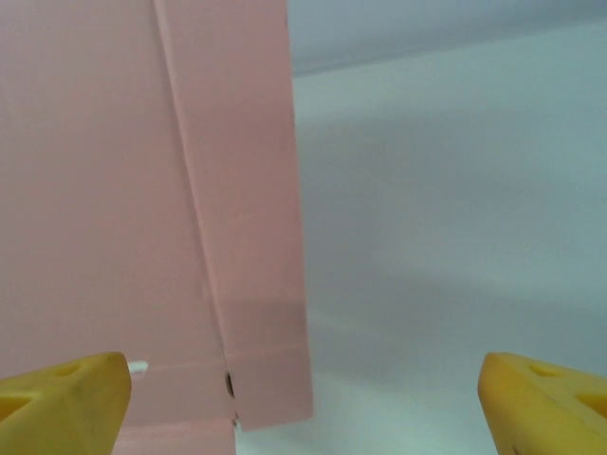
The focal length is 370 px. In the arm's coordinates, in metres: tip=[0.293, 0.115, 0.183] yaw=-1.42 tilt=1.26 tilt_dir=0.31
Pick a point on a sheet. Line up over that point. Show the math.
Sheet: pixel (142, 190)
Spot straight below the gripper: below the picture
Offset right in the picture ≈ -0.033 m
Offset up in the picture ≈ 0.042 m
Picture right, in the arm's axes = (cos(yaw), sin(yaw)) = (cos(-1.42), sin(-1.42)) = (0.150, -0.989)
Picture up, in the arm's axes = (-sin(yaw), cos(yaw)) = (0.989, 0.150)
Move = offset right * picture right + offset up * picture up = -0.033 * (0.150, -0.989) + 0.042 * (0.989, 0.150) = (0.037, 0.039) m
Target = tip + move = (0.293, 0.115) + (0.037, 0.039) = (0.330, 0.154) m
Length of the move = sqrt(0.037^2 + 0.039^2) = 0.054 m
Lined up to begin with (within 0.02 m)? 0.054 >= 0.02, so no
